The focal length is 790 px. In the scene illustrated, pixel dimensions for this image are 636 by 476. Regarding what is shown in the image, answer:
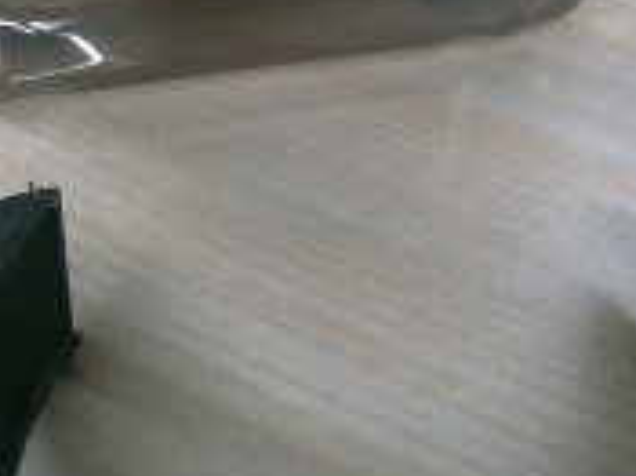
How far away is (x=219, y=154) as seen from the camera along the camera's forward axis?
0.12m

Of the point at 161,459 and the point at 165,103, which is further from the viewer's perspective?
the point at 165,103

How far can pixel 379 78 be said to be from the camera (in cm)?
12.3

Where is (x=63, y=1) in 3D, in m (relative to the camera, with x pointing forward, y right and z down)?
(0.122, -0.040, -0.038)

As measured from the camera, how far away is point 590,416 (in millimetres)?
102

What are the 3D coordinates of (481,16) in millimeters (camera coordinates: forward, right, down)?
(127, 27, -36)

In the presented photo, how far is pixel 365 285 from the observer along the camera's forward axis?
10.8 centimetres

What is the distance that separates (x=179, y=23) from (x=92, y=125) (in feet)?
0.07

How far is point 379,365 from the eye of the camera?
0.341 ft

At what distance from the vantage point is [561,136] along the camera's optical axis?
12.0cm

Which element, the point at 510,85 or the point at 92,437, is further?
the point at 510,85

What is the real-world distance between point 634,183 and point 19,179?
9.0 centimetres

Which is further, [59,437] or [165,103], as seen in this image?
[165,103]

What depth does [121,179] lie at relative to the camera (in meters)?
0.11

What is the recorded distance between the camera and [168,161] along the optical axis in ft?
0.38

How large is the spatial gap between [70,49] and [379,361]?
6.7 centimetres

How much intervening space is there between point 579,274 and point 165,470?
2.38 inches

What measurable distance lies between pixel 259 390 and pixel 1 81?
0.199 ft

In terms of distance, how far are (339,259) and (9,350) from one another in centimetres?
4.9

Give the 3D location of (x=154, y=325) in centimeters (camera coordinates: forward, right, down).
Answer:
(10.5, -2.2, 1.1)

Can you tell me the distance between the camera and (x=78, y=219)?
0.11 metres
